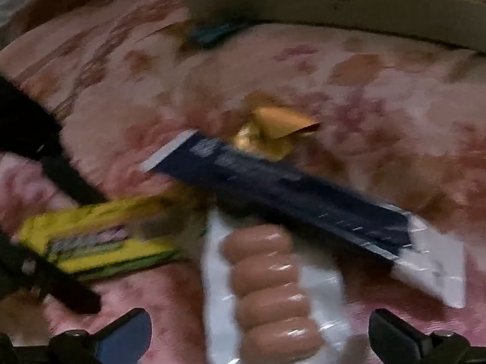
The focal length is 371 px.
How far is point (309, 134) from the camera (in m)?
0.213
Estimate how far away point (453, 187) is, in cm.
18.3
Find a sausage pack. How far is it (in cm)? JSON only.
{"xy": [274, 304], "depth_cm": 14.6}
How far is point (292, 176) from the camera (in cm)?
18.4
